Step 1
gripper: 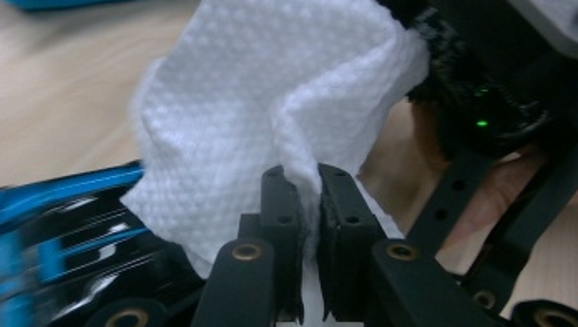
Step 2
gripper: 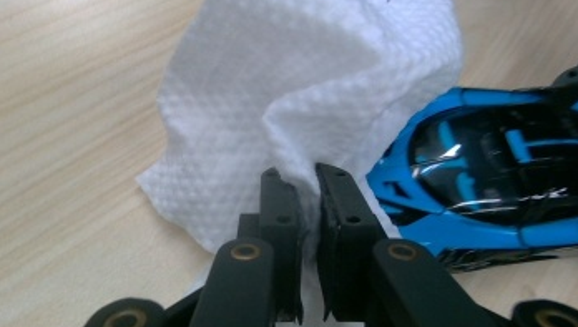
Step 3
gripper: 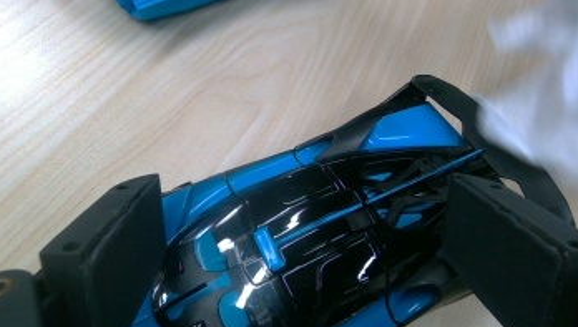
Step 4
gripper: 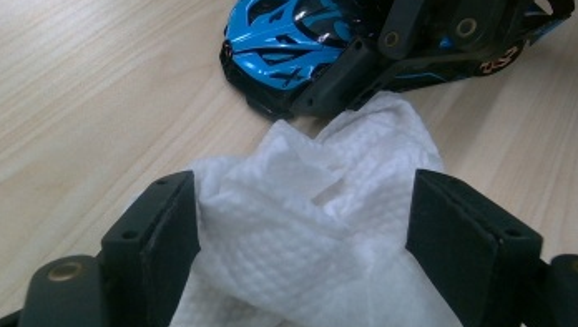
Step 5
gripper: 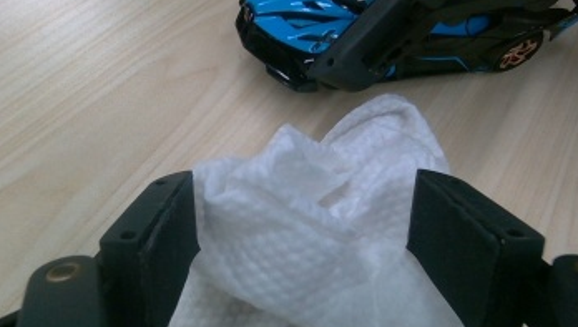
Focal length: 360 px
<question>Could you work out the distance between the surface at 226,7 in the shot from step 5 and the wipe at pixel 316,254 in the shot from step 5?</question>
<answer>147 mm</answer>
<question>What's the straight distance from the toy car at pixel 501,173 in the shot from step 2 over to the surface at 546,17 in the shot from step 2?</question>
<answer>155 mm</answer>
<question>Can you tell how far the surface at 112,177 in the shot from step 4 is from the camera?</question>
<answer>136 mm</answer>
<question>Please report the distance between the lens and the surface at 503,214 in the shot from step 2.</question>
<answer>116 mm</answer>
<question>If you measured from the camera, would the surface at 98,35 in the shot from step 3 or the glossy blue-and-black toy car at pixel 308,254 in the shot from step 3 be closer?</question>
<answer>The glossy blue-and-black toy car at pixel 308,254 in the shot from step 3</answer>
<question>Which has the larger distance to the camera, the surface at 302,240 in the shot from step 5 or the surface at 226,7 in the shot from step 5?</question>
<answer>The surface at 226,7 in the shot from step 5</answer>
